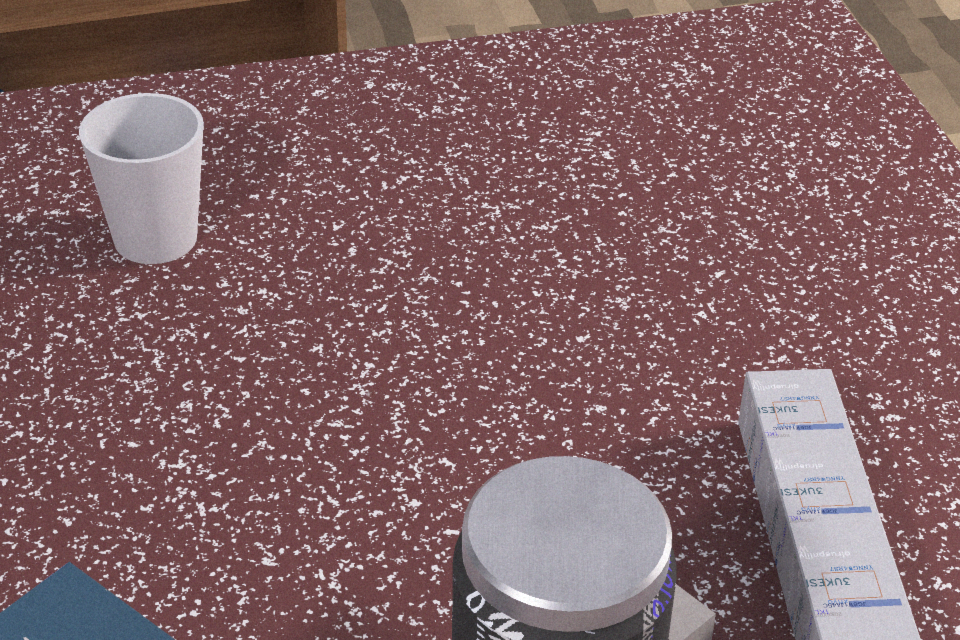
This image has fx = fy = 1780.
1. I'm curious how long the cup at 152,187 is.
Looks like 0.094 meters.
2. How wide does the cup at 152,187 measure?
It measures about 0.059 meters.
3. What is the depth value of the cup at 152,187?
0.962 meters.
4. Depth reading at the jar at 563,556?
0.637 meters.
